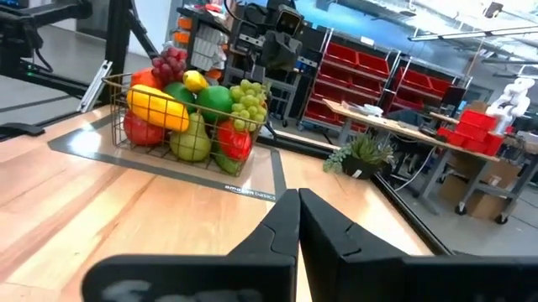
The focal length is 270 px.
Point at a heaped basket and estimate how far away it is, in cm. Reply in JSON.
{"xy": [171, 138], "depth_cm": 50.3}
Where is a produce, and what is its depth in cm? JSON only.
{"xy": [160, 111], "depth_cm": 45.6}
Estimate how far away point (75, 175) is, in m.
0.384
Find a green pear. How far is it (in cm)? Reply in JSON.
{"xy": [189, 142], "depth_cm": 49.2}
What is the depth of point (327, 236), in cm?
6.6
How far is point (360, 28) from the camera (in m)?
4.710
